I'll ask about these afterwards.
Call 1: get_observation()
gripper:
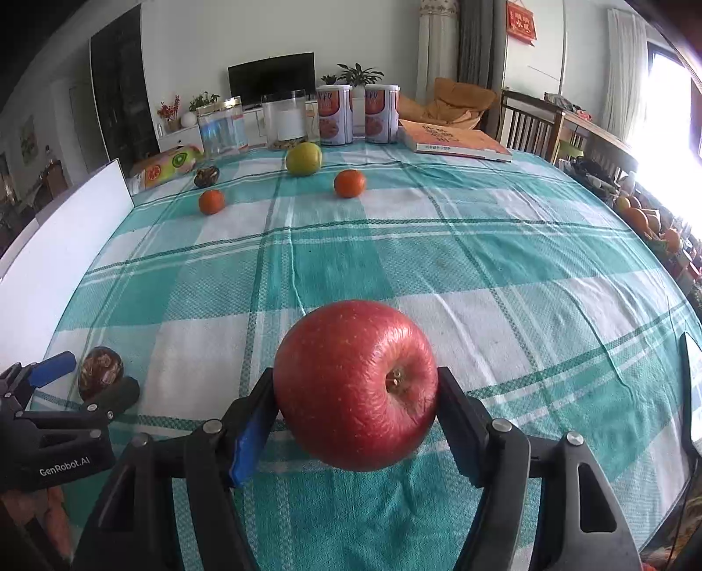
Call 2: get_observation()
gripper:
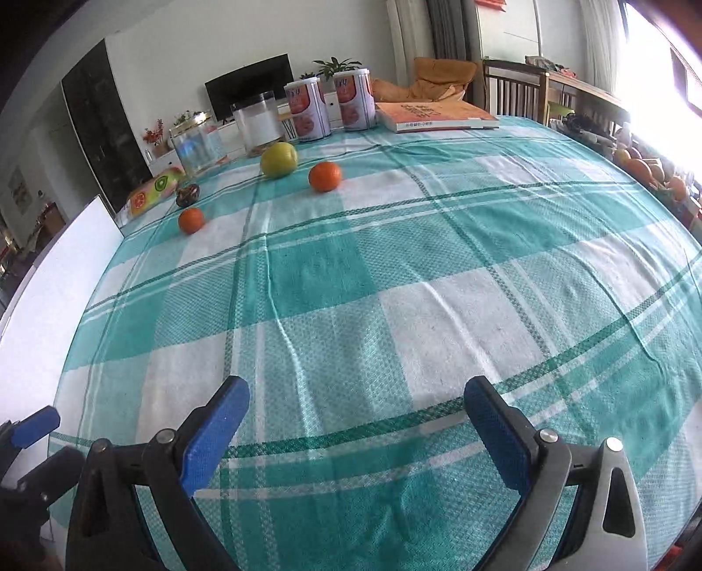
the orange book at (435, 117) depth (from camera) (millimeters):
370
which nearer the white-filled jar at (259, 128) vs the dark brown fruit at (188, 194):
dark brown fruit
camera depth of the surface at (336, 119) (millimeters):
431
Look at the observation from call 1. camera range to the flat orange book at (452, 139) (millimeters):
422
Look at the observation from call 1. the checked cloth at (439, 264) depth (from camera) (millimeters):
210
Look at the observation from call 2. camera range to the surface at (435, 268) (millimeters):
172
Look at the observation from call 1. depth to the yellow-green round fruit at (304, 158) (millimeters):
313
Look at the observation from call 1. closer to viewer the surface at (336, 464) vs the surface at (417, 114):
surface at (336, 464)
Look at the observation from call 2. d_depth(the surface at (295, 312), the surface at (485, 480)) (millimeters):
79
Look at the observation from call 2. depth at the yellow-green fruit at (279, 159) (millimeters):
296
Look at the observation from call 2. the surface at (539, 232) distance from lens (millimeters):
181
